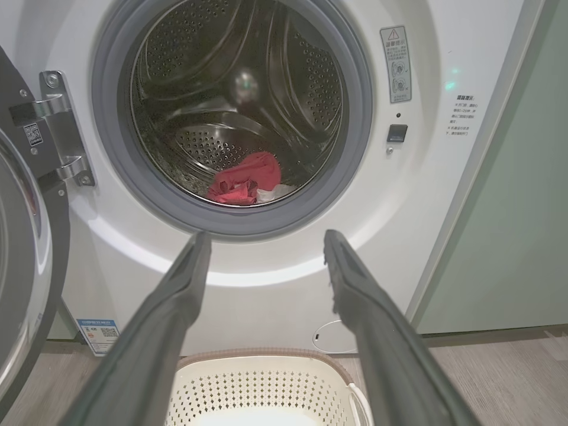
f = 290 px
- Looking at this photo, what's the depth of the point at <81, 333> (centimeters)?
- ~54.2 centimeters
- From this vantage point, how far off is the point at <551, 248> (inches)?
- ~19.6 inches
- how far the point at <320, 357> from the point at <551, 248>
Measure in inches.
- ~17.1 inches
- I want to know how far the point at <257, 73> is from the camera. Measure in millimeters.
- ~658 millimeters
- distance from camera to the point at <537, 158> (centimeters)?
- ~39.4 centimeters
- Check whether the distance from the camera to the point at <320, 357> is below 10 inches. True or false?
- False
